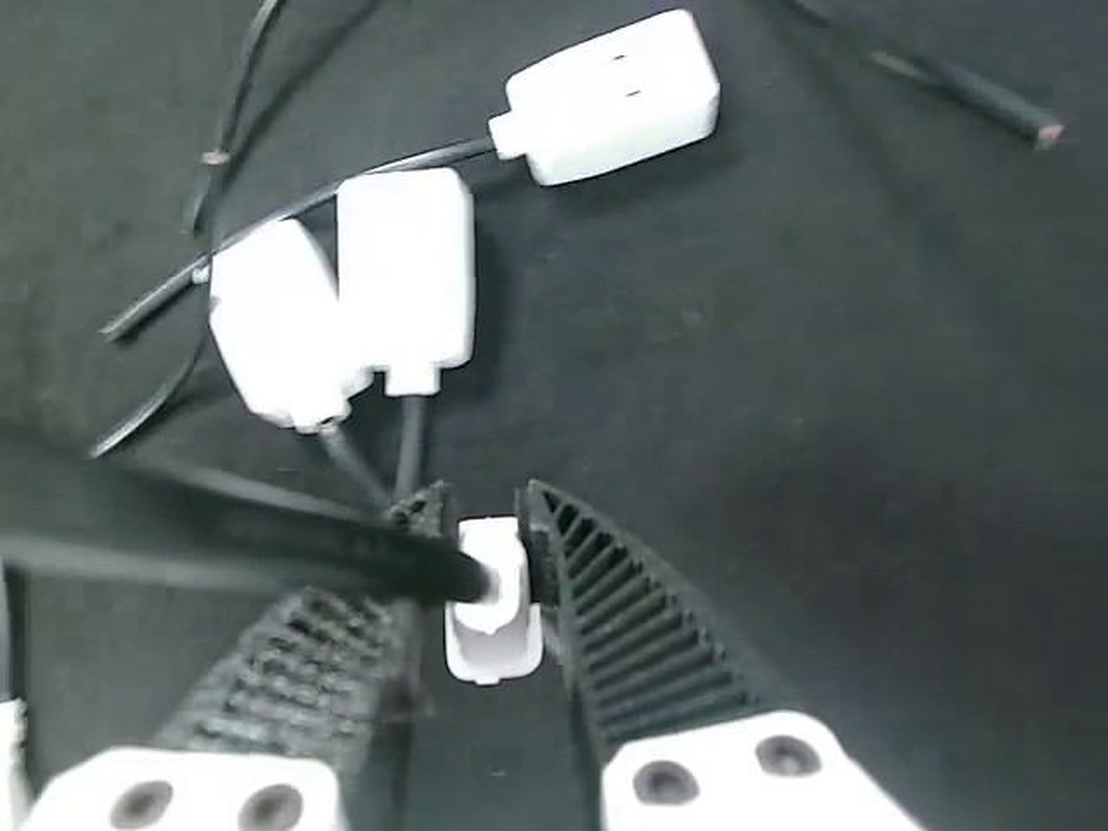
<question>Tell me the width of the white plug near (625, 96) in the real world.</question>
<answer>3.3 centimetres</answer>
<question>How much length does the white plug near (625, 96) have?</question>
<answer>5.9 centimetres</answer>
<question>Determine the distance from the white plug near (625, 96) to the black cloth near (802, 341).</question>
<answer>7.7 centimetres</answer>
<question>How far is the white plug near (625, 96) from where the picture was taken?</question>
<answer>20.2 centimetres</answer>
